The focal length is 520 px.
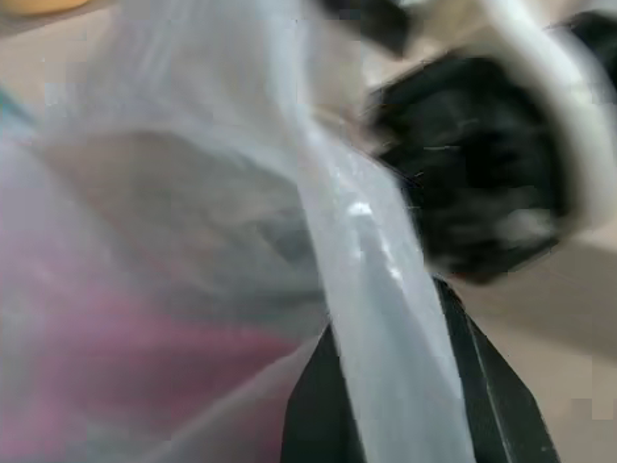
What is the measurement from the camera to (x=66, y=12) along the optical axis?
0.453 meters

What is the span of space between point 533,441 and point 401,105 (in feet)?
0.265

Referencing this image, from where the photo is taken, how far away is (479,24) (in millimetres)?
118

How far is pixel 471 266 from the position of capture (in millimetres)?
126

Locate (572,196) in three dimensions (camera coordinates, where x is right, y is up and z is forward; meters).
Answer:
(0.059, 0.008, 0.113)

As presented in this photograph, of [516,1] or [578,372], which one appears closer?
[516,1]

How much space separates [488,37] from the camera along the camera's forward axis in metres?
0.117

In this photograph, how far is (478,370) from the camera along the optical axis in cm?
6.4

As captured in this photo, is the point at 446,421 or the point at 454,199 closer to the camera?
the point at 446,421

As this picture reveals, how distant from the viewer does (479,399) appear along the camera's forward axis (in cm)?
6.0

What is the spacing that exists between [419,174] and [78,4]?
440mm

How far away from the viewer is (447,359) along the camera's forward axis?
0.063 meters

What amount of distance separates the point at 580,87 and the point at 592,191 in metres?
0.023

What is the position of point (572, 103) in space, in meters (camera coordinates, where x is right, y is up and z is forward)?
(0.055, 0.027, 0.106)

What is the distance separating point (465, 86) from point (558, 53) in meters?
0.021

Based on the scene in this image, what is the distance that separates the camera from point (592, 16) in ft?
0.425

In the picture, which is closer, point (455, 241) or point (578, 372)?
point (455, 241)

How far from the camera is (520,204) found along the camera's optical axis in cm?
11.2

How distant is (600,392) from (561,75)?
0.494ft

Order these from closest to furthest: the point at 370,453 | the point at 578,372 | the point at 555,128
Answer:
the point at 370,453
the point at 555,128
the point at 578,372

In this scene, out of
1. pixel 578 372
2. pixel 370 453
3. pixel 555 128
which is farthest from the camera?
pixel 578 372

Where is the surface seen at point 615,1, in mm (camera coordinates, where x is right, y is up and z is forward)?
(78, 59, 130)

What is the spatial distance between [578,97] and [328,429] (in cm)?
8.8
